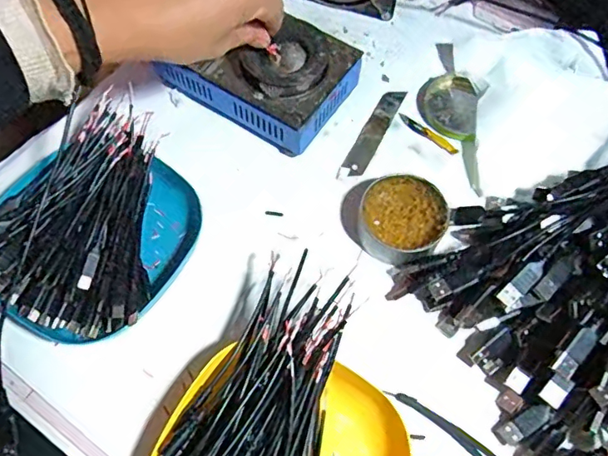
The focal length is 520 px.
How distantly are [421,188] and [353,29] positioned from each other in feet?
0.619

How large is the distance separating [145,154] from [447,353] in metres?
0.260

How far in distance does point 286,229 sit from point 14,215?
19.0 cm

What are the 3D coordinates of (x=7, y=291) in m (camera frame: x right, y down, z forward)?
(-0.189, 0.041, 0.332)

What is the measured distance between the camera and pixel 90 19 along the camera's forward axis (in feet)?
0.899

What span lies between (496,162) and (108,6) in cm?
29.5

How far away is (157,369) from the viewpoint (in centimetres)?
34.5

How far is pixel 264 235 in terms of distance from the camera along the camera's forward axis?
393 mm

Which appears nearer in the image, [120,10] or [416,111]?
[120,10]

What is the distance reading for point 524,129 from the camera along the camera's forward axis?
415 mm

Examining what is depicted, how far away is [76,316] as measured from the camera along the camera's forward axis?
1.134 feet

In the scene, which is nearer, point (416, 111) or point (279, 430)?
point (279, 430)

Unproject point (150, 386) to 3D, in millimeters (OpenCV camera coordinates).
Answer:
(-101, 104, 341)

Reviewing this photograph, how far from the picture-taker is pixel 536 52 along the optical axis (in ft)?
1.464

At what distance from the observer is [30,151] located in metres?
0.426

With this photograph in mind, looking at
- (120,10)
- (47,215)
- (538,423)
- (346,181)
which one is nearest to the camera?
(120,10)

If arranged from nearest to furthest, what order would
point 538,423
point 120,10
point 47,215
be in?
point 120,10
point 538,423
point 47,215

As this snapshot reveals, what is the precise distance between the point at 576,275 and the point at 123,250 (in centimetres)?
30.3

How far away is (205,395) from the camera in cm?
31.0

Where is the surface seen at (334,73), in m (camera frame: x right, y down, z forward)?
(0.024, -0.120, 0.402)

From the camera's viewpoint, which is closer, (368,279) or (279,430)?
(279,430)

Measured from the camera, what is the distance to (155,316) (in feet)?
1.169

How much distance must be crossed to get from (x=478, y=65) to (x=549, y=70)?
0.193ft
